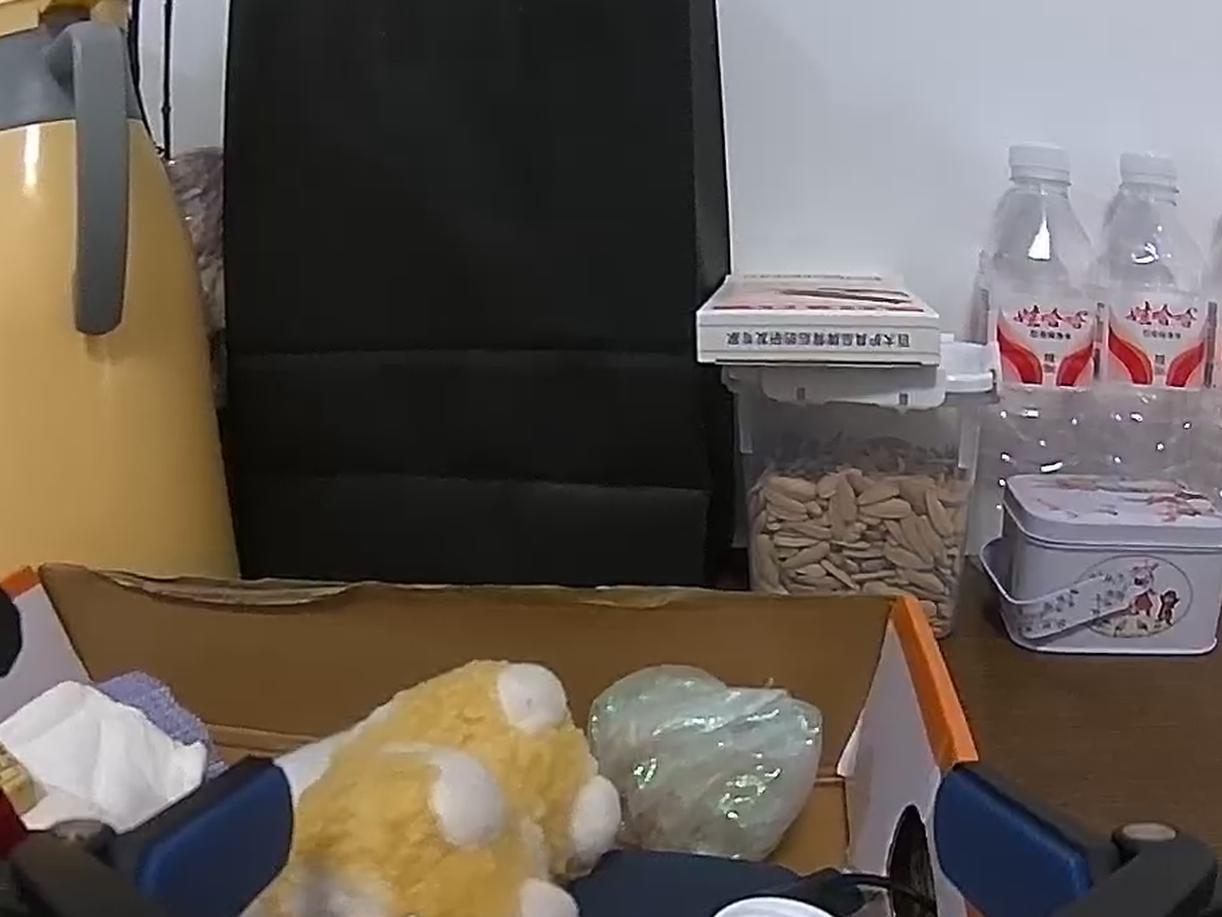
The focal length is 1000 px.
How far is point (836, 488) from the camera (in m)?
0.43
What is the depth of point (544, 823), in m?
0.20
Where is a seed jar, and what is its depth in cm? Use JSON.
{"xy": [858, 519], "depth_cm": 42.9}
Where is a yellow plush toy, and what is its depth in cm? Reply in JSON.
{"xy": [429, 827], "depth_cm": 17.3}
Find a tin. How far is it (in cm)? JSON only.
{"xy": [1112, 566], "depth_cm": 40.3}
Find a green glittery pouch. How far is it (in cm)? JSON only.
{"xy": [704, 760], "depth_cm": 26.1}
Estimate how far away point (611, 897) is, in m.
0.22
